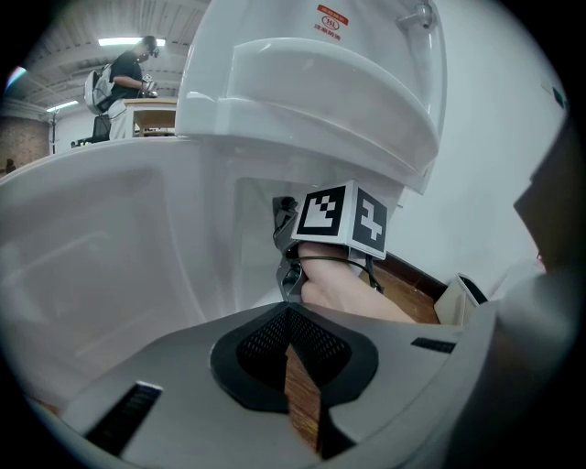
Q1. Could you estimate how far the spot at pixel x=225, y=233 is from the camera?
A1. 140 mm

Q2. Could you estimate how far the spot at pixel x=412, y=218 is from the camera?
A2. 515 mm

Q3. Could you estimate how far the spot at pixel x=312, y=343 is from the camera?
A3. 73 mm

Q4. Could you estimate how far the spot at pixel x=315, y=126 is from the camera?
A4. 73 mm

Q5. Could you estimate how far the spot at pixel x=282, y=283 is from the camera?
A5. 190 mm

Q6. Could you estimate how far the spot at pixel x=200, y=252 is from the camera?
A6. 118 mm

